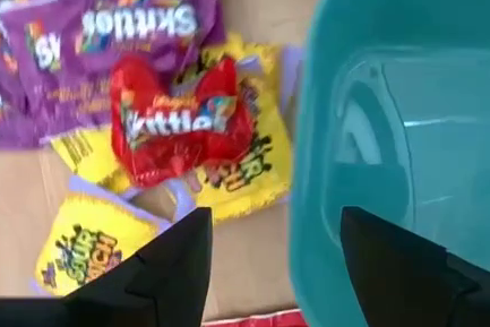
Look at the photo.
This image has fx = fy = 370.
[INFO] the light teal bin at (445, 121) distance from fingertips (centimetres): 12.8
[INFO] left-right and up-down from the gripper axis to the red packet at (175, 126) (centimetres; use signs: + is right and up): (-3.9, 1.2)
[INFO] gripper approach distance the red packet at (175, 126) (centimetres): 6.2
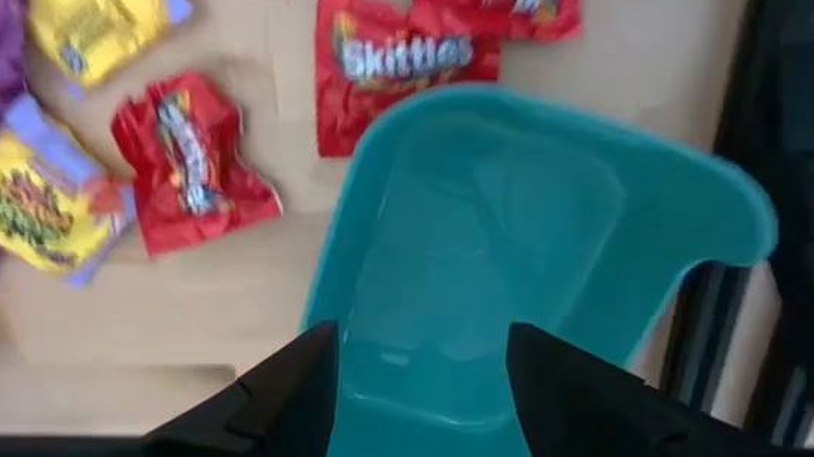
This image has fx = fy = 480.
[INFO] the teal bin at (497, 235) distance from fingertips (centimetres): 14.5
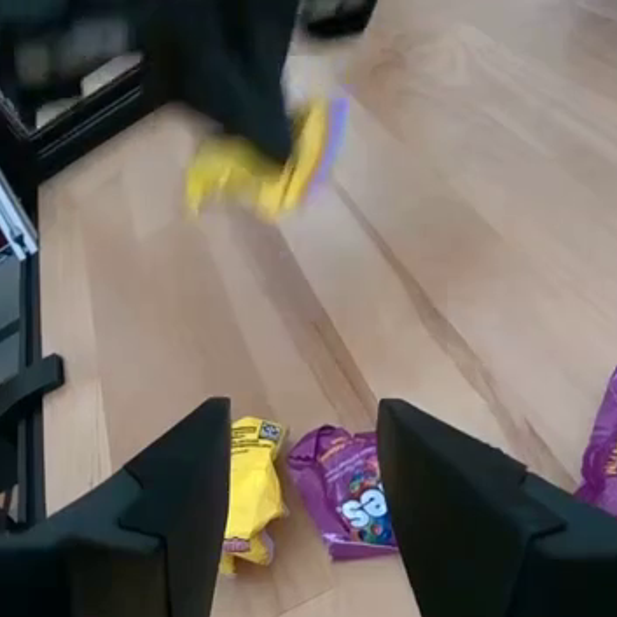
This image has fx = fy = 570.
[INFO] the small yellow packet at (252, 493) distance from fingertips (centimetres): 12.7
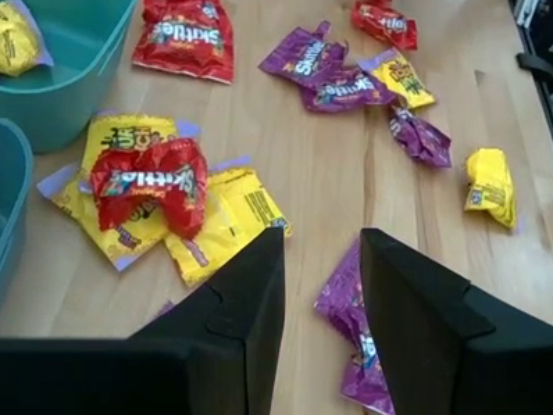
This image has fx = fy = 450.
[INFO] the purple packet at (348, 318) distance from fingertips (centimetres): 19.8
